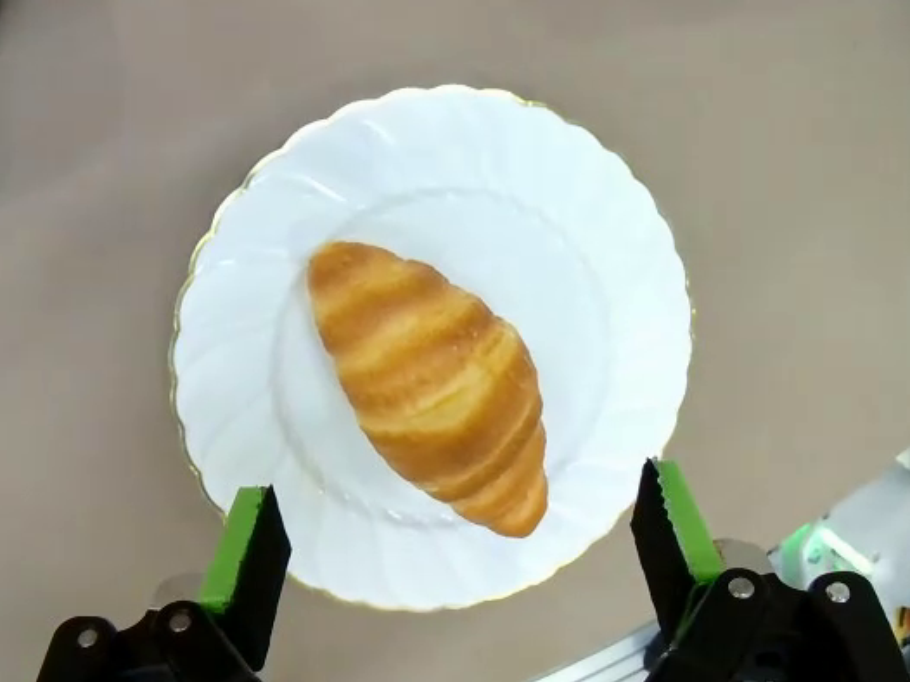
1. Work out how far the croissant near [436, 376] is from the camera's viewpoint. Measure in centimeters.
Estimated at 22 cm.
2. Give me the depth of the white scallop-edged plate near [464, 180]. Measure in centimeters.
The white scallop-edged plate near [464, 180] sits about 24 cm away.
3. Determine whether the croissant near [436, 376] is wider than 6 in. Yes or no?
No
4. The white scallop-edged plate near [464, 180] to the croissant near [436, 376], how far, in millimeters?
roughly 77 mm
